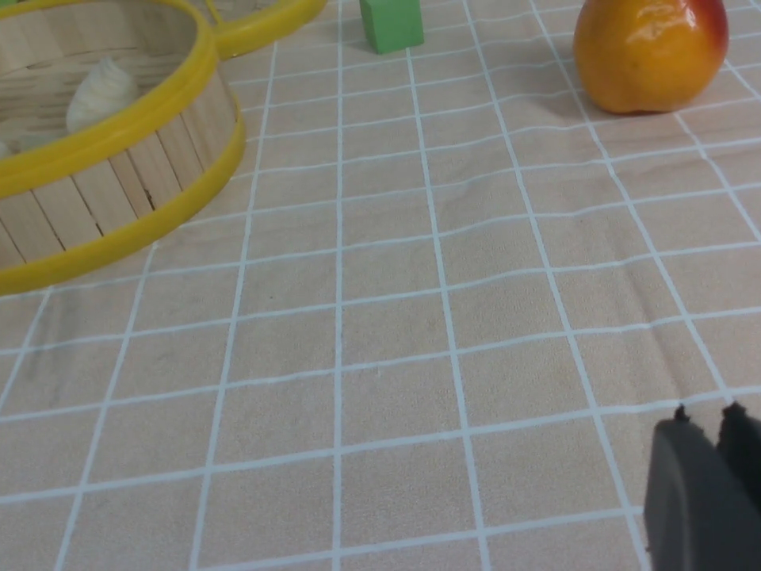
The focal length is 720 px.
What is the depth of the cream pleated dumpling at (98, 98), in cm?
42.5
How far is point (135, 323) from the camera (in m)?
0.34
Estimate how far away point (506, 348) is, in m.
0.29
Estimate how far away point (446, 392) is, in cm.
28.3
